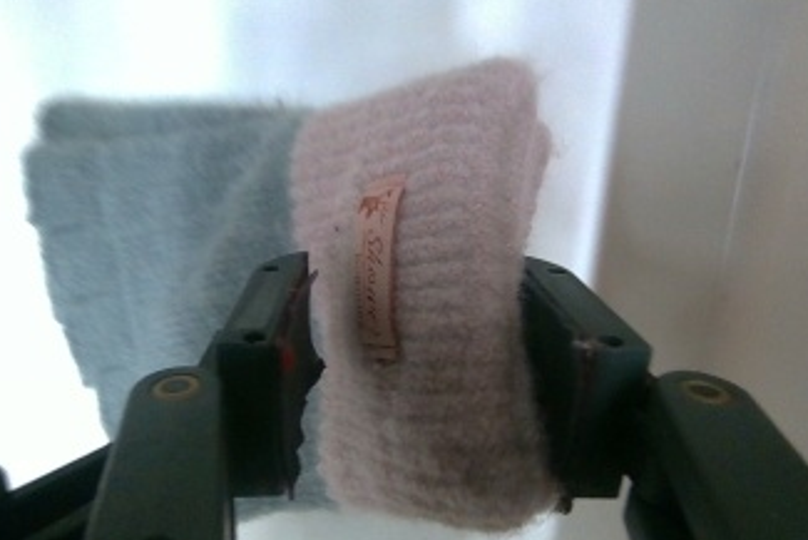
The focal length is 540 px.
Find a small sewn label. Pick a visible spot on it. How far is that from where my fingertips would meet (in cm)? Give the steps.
Where the fingertips would meet: pixel (404, 317), depth ≈ 11.4 cm
Small sewn label: pixel (379, 205), depth ≈ 8.8 cm
Forward = object depth - fingertip depth = 8.8 - 11.4 = -2.6 cm
Right of the fingertips ≈ -0.6 cm
Down from the fingertips ≈ -2.0 cm
Distance = sqrt(forward^2 + right^2 + down^2) = sqrt((-2.6)^2 + (-0.6)^2 + (-2.0)^2) = 3.3 cm
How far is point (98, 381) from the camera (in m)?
0.17
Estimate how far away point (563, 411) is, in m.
0.08
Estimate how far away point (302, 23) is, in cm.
14.3
